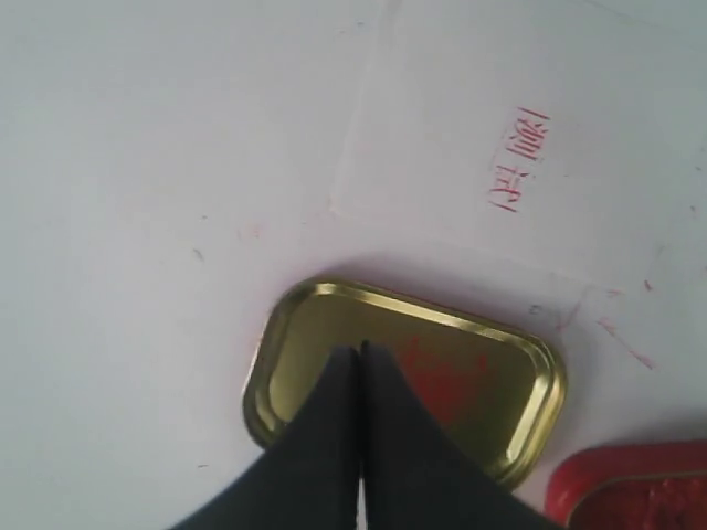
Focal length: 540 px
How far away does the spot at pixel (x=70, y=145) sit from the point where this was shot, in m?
0.208 meters.
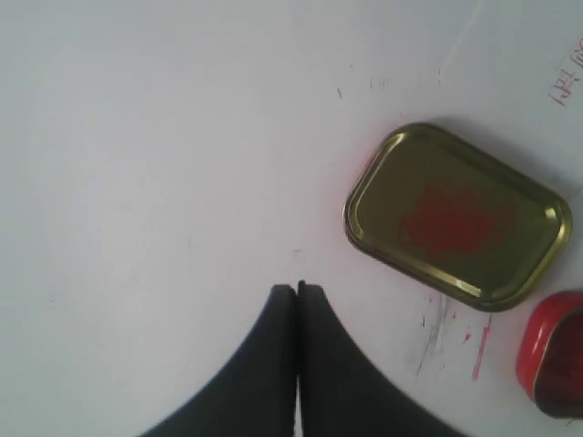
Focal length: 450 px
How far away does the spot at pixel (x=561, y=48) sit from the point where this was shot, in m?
0.256 meters.
